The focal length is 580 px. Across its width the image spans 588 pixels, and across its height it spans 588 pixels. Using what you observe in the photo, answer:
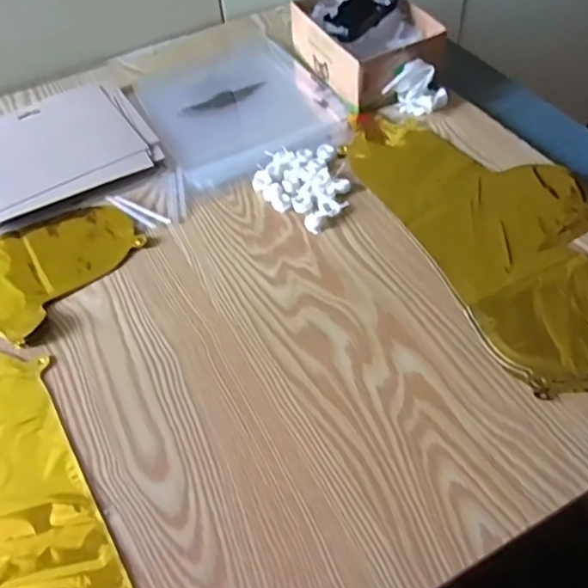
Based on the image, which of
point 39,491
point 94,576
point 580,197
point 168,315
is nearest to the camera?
point 94,576

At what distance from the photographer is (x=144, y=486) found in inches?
17.26

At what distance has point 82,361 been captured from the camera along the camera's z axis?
516mm

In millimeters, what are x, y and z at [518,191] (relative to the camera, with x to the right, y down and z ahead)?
(235, -108, 609)

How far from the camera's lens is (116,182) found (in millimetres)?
665

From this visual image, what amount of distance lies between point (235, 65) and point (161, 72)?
0.105 meters

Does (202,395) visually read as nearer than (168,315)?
Yes

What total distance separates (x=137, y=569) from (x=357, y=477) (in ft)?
0.552

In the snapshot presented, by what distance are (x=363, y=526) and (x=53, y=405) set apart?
0.275 m

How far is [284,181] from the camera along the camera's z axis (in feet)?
2.096

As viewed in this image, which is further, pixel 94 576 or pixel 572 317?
pixel 572 317

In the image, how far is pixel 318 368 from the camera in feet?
1.619

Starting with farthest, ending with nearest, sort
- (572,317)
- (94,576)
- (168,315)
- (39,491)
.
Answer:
(168,315), (572,317), (39,491), (94,576)

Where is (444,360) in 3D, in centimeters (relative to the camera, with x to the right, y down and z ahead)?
(12.8, 5.7, 49.1)

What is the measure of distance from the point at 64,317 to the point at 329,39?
0.451 meters

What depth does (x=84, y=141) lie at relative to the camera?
0.701 m

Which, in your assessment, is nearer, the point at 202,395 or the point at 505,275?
the point at 202,395

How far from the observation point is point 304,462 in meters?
0.441

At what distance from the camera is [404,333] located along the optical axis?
1.677 feet

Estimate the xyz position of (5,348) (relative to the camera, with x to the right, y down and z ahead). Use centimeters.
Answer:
(-26.3, 5.0, 52.6)

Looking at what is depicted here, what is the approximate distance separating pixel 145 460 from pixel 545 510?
0.298m

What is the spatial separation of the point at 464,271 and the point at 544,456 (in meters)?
0.187

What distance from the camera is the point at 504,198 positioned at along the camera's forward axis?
0.604m
